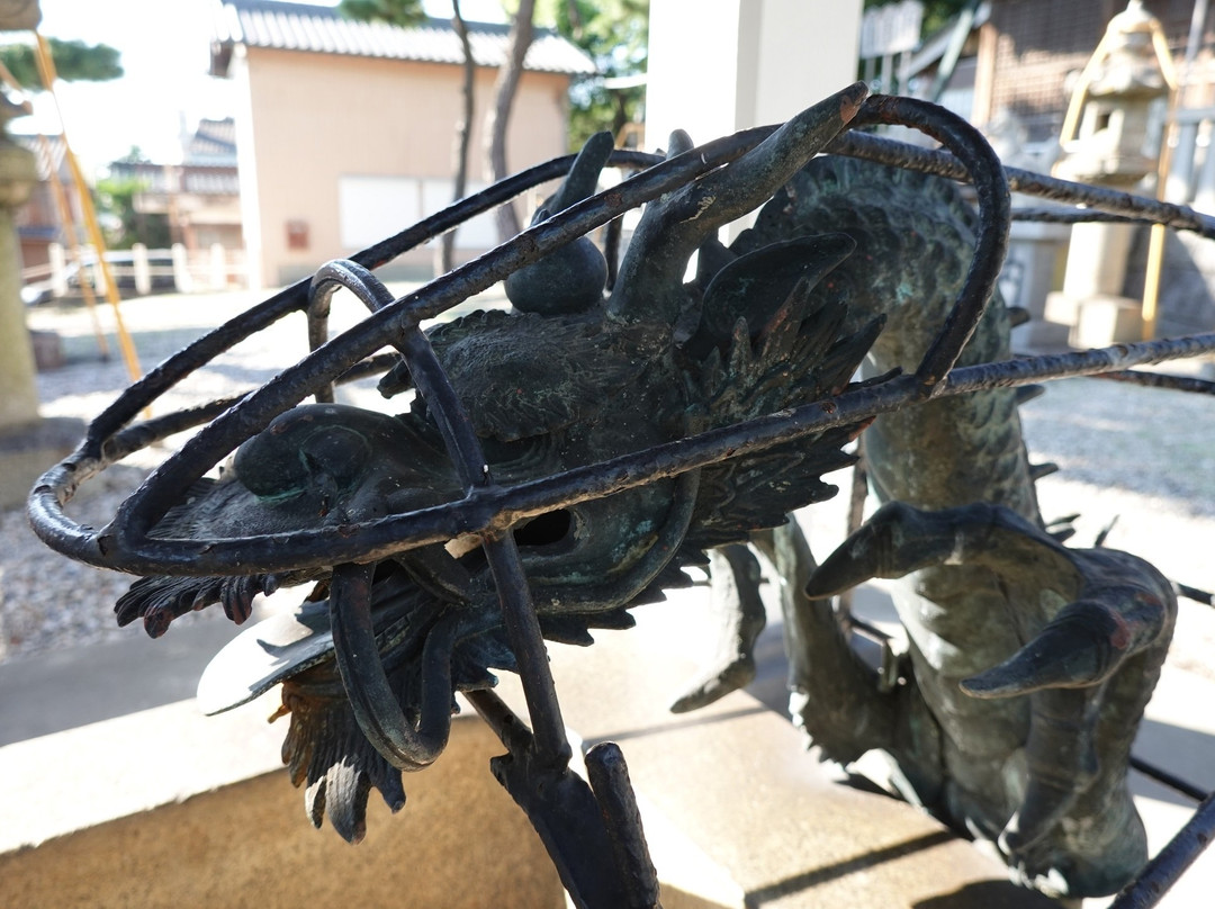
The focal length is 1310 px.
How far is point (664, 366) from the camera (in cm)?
71.2
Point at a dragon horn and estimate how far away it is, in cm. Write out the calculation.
Pixel: (717, 207)
Edge pixels: (608, 306), (863, 82)
Span in the image = √((863 − 608)² + (306 − 82)²) = 339 px
Real span ≈ 17.8 cm
Distance from the camera = focal length × real span ÷ span in the image = 1310 × 17.8 ÷ 339 = 68.8 cm
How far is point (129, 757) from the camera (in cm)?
91.7
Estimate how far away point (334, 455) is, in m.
0.670
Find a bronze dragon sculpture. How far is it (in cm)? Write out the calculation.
Pixel: (961, 569)
Edge pixels: (834, 155), (1052, 891)
Span in the image = √((1052 − 834)² + (891 − 155)²) = 768 px
Real span ≈ 48.5 cm
Distance from the camera = focal length × real span ÷ span in the image = 1310 × 48.5 ÷ 768 = 82.7 cm
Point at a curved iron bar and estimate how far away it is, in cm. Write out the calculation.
Pixel: (987, 224)
Edge pixels: (938, 387), (941, 107)
Span in the image = √((941 − 938)² + (387 − 107)²) = 280 px
Real span ≈ 14.2 cm
Distance from the camera = focal length × real span ÷ span in the image = 1310 × 14.2 ÷ 280 = 66.4 cm
